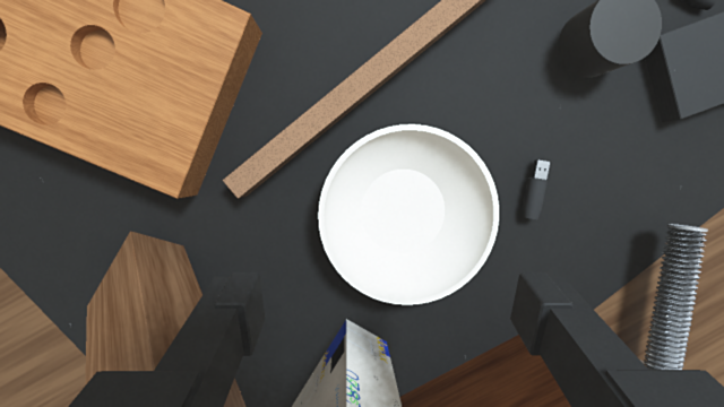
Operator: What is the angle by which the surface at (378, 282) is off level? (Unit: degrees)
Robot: 53
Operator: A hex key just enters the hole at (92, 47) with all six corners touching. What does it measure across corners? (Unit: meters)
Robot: 0.024
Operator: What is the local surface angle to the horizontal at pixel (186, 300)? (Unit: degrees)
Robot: 90
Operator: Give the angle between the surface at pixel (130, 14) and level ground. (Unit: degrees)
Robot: 0
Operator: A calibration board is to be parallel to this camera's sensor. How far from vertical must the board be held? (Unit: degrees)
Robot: 84
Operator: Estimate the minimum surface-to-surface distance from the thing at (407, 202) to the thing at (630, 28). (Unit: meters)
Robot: 0.089
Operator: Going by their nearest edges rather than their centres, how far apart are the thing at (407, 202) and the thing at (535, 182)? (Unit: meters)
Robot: 0.032
